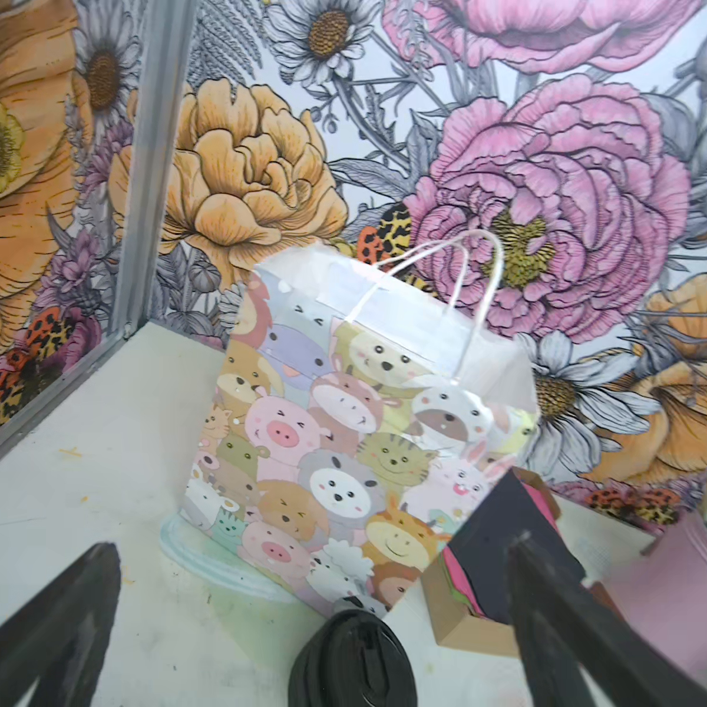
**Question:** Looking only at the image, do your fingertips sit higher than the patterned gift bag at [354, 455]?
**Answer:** No.

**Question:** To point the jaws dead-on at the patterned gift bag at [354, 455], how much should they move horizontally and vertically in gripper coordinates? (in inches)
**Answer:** 1.1 in right, then 4.4 in down.

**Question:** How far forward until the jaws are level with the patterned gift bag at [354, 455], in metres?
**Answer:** 0.162 m.

